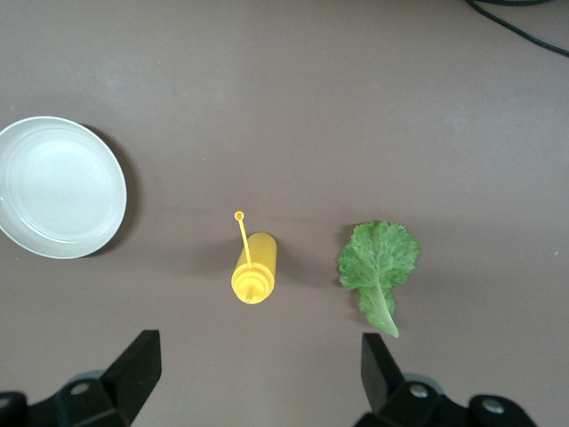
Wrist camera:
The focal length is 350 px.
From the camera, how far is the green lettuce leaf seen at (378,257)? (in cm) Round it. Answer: 50
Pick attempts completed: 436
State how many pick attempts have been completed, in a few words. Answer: 436 pick attempts
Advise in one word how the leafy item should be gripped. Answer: Gently
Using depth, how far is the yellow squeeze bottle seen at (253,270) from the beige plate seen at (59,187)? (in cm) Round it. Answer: 33
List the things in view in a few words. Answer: Plate, yellow bottle, lettuce leaf, black cable, gripper fingers
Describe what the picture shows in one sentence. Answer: A white plate, a yellow bottle and a green lettuce leaf sit on a plain greyish surface, with two black gripper fingers at the bottom edge.
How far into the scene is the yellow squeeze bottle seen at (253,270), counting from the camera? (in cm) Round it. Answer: 38
